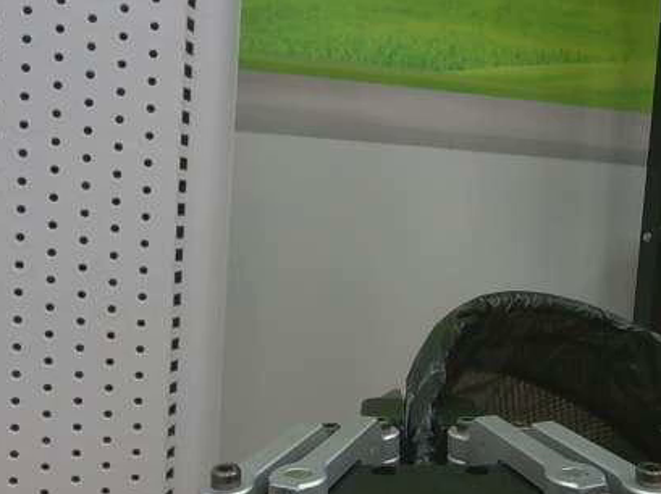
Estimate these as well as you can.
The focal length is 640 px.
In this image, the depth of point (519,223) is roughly 97.9 centimeters.
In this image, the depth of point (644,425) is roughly 30.4 centimeters.
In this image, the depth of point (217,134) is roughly 41.1 centimeters.
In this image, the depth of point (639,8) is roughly 98.8 centimeters.
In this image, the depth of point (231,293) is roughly 91.8 centimeters.
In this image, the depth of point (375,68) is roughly 93.5 centimeters.
